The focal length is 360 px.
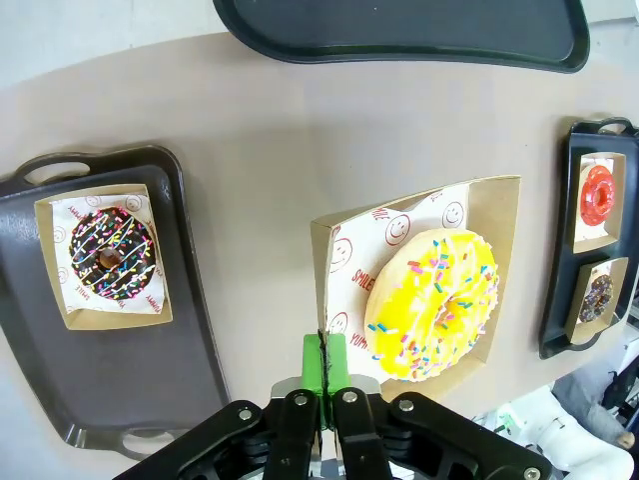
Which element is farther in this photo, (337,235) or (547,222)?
(547,222)

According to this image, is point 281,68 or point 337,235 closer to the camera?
point 337,235

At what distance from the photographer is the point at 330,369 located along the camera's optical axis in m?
0.121

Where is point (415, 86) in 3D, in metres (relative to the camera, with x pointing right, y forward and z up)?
(0.105, 0.360, 0.172)

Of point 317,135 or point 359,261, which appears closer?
point 359,261

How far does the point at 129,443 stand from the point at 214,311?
0.266 metres

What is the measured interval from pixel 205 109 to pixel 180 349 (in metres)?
0.271

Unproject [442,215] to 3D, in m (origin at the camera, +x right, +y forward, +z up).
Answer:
(0.061, 0.171, 0.014)

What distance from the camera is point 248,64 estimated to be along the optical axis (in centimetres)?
32.2

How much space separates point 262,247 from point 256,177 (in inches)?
2.94

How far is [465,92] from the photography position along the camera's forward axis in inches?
14.64

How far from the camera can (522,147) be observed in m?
0.408

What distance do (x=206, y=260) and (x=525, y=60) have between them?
45.9cm

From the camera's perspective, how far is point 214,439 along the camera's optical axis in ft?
0.284

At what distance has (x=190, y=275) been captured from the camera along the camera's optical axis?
369 millimetres

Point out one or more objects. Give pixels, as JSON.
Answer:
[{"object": "box wall", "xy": [321, 291]}]

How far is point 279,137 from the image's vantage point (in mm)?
351

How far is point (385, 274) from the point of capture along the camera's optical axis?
15.9cm
